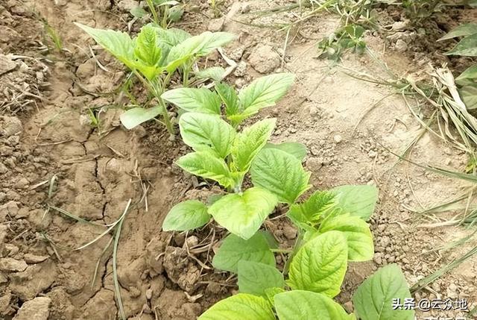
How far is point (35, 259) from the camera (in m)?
0.702
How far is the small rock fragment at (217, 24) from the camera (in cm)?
88.8
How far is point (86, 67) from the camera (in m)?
0.865
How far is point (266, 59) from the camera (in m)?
0.840
